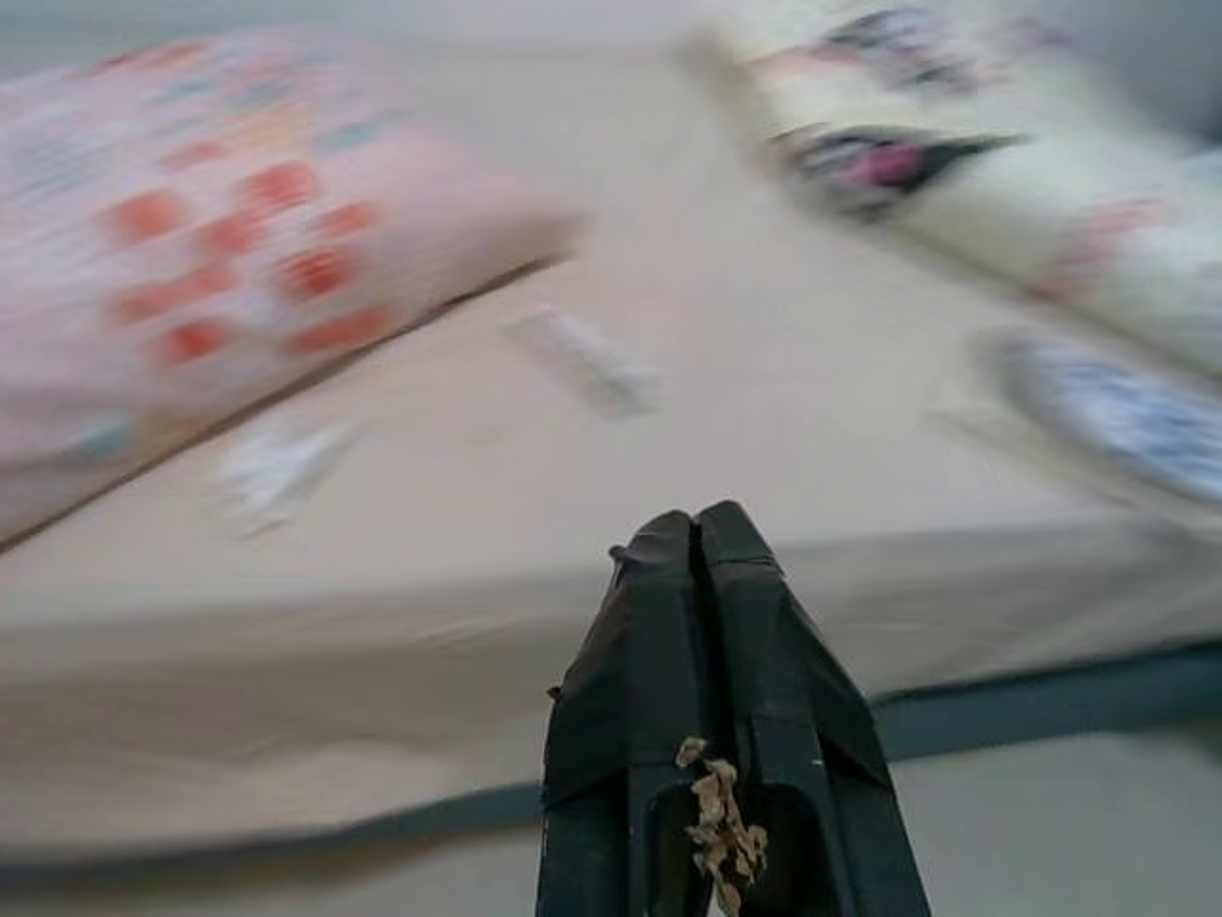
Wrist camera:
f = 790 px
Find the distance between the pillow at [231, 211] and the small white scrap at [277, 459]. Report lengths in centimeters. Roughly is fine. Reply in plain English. A straight line from the pillow at [231, 211] to the small white scrap at [277, 459] would be 16cm long.
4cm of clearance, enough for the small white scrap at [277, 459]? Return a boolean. false
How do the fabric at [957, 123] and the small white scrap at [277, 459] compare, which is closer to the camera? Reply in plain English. Of the fabric at [957, 123] and the small white scrap at [277, 459], the lower depth value goes to the small white scrap.
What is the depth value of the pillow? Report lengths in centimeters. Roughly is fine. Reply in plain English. The distance between the lens and the pillow is 49cm.
